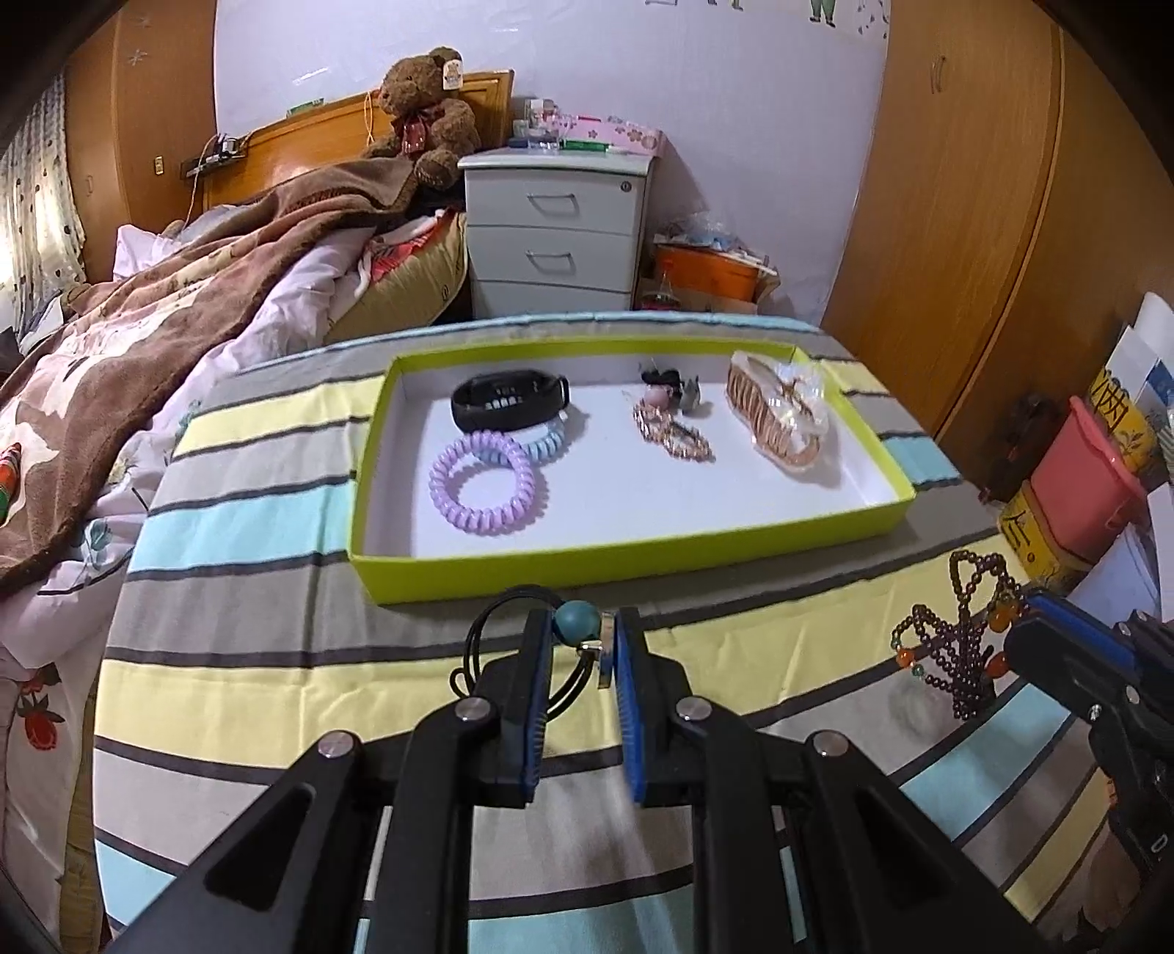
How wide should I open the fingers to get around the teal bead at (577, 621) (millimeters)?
12mm.
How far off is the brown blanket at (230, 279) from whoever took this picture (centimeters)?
58.1cm.
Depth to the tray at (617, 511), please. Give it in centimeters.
21.6cm.
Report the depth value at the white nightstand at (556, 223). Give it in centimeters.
82.2cm.
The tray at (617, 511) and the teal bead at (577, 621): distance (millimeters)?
106mm.
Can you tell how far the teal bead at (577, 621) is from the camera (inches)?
4.5in.
